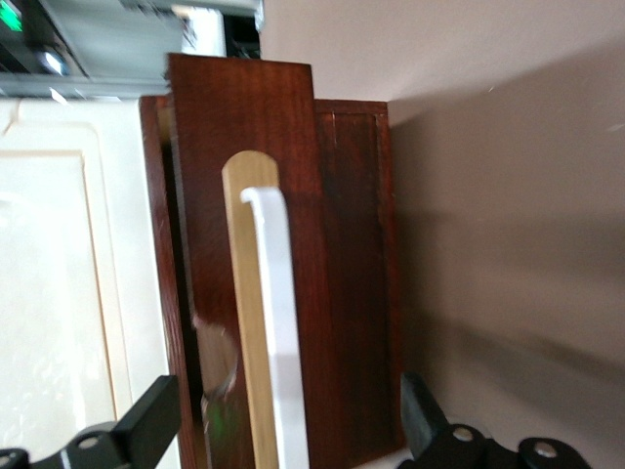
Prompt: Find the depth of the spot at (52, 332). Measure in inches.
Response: 10.6 inches

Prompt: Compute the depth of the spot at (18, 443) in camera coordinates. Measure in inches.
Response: 10.7 inches

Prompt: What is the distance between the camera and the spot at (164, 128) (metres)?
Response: 0.281 metres

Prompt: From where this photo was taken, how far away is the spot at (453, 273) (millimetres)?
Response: 282 millimetres

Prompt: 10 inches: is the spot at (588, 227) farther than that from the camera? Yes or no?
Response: no

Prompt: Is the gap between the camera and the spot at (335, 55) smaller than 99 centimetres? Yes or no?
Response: yes

